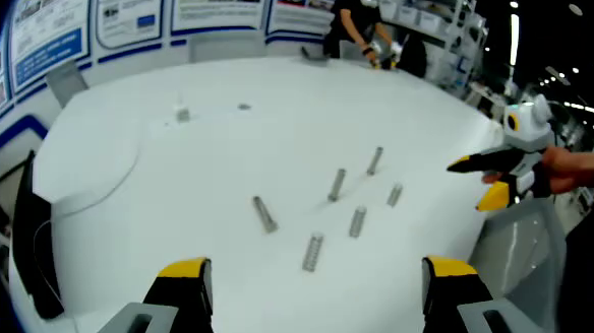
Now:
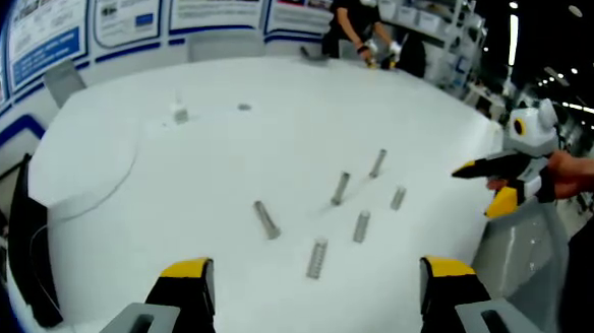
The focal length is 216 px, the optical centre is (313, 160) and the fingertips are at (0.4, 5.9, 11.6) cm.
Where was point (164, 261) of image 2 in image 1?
[163, 258]
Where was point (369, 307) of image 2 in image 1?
[365, 301]
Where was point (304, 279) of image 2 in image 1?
[300, 272]
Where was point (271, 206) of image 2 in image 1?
[269, 201]
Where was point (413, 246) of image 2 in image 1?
[410, 242]
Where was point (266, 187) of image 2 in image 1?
[265, 183]
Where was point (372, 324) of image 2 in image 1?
[368, 318]
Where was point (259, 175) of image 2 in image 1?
[258, 172]
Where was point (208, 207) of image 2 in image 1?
[207, 204]
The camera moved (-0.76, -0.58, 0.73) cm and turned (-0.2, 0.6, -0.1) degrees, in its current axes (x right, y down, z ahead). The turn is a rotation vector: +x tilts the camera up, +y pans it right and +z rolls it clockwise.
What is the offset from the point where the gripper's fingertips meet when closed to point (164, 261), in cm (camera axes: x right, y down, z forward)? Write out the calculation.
Same point in image 1: (163, 258)
Lens distortion: too large to triangulate
Depth ≈ 19.4 cm
Right of the camera ≈ -18.1 cm
Down from the camera ≈ 12.3 cm
Offset = (right, down, depth) − fingertips = (-18.1, 12.3, 19.4) − (0.4, 5.9, 11.6) = (-18.5, 6.4, 7.8) cm
Is that point where the fingertips would close? no
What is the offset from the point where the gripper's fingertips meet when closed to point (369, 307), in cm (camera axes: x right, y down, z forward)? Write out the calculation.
Same point in image 1: (365, 301)
Lens distortion: too large to triangulate
Depth ≈ 20.5 cm
Right of the camera ≈ 6.6 cm
Down from the camera ≈ 17.3 cm
Offset = (right, down, depth) − fingertips = (6.6, 17.3, 20.5) − (0.4, 5.9, 11.6) = (6.2, 11.4, 8.9) cm
Is that point where the fingertips would close? no
